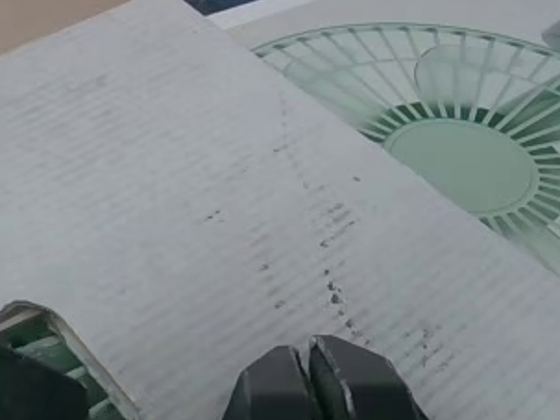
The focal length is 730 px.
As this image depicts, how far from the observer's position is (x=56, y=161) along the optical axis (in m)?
0.136

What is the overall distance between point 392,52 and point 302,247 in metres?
0.075

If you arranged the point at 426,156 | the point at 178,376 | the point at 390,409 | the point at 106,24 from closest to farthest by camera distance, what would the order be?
the point at 390,409, the point at 178,376, the point at 426,156, the point at 106,24

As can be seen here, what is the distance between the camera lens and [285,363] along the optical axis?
0.094m

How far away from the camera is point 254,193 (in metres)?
0.134

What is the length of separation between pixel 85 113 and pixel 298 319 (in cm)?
6.5

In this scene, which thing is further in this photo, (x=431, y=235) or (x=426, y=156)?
(x=426, y=156)

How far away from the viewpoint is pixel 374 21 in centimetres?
19.4

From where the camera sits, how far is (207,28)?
175 mm

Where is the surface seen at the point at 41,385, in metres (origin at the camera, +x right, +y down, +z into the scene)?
(-0.031, 0.023, 0.092)

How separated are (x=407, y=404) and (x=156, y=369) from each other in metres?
0.040

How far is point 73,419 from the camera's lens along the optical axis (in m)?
0.092

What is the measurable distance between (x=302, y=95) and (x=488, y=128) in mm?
40

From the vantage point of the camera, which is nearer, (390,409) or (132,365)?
(390,409)

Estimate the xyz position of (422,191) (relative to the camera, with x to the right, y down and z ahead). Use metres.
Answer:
(0.026, -0.003, 0.138)

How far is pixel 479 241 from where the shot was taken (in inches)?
5.08

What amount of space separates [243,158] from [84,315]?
0.047 m

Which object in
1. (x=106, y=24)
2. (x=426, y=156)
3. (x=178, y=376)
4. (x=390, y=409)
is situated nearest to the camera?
(x=390, y=409)

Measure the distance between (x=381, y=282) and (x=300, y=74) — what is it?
0.068 m

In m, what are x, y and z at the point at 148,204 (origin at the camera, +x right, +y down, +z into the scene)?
(-0.024, -0.001, 0.130)

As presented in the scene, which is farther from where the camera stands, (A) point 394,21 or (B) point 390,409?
(A) point 394,21

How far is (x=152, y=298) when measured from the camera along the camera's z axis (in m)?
0.114

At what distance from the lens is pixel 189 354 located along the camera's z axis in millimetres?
106
